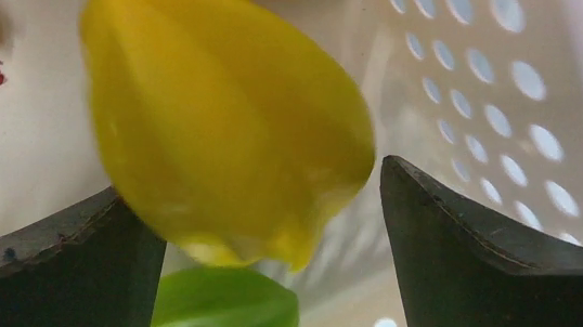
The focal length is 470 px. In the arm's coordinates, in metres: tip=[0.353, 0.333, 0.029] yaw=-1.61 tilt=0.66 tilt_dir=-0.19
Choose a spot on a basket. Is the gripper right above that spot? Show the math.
Basket: at (465, 10)
Going straight down, the gripper lands at: (277, 168)
Offset right in the picture ≈ 0.038 m
Offset up in the picture ≈ 0.051 m
Picture right, in the arm's axes = (cos(yaw), sin(yaw)) = (cos(-1.61), sin(-1.61)) = (-0.039, -0.999)
Picture up, in the arm's axes = (-sin(yaw), cos(yaw)) = (0.999, -0.039)
Move = offset right × picture right + offset up × picture up = 0.038 × (-0.039, -0.999) + 0.051 × (0.999, -0.039) = (0.049, -0.040) m
Goal = tip + move = (0.353, 0.333) + (0.049, -0.040) = (0.402, 0.293) m
Distance to move = √(0.049² + (-0.040)²) = 0.063 m
Lined up (within 0.02 m)? 0.063 ≥ 0.02, so no
